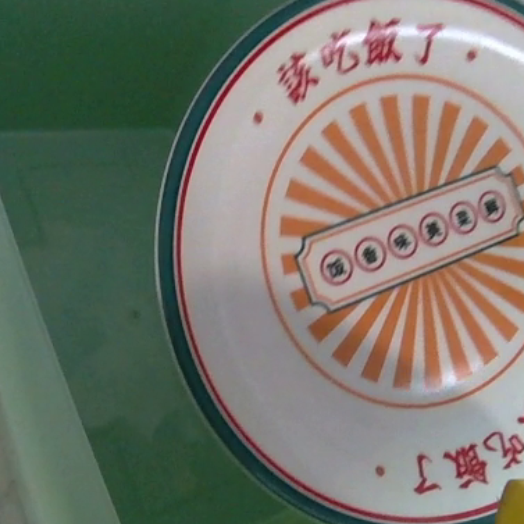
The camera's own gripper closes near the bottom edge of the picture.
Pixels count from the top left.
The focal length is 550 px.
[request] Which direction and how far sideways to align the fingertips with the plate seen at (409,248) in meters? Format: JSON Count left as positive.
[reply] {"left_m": -0.064}
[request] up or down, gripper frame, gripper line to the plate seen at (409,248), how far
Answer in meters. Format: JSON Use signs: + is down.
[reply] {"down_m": -0.009}
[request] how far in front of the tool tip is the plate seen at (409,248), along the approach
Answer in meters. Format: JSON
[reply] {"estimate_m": 0.106}
